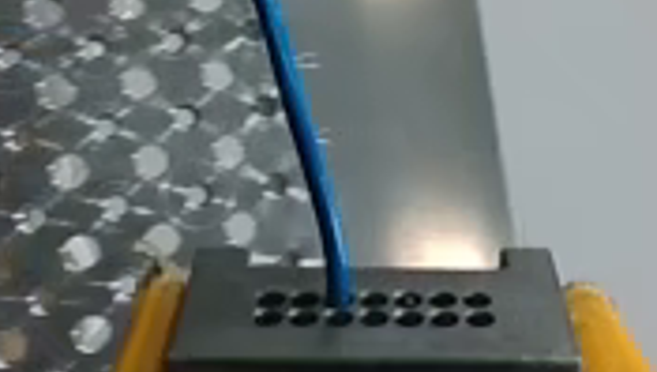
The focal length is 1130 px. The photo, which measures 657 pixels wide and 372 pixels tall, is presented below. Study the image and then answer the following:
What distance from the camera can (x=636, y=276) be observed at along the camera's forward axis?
1.022 ft

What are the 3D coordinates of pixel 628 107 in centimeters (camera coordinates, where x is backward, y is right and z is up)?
(-31.1, 8.3, 2.2)

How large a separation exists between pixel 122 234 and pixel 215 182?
0.026 meters

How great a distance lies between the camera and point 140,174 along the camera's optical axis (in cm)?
28.1

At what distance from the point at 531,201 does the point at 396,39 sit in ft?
0.188

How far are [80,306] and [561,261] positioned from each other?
0.419ft

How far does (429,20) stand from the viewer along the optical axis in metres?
0.298

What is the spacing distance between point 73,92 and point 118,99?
11 mm

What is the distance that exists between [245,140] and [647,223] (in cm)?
11.4

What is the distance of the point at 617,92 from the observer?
310 mm

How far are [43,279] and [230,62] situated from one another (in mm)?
71

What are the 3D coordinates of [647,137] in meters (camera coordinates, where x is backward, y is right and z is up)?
(-0.312, 0.089, 0.014)

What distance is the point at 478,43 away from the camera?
0.986ft

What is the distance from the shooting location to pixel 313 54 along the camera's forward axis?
0.291m

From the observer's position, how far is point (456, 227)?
29.8cm

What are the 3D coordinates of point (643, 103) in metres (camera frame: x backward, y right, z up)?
(-0.312, 0.088, 0.023)

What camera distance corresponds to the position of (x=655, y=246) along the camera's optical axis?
12.30 inches

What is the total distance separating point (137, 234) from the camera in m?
0.281
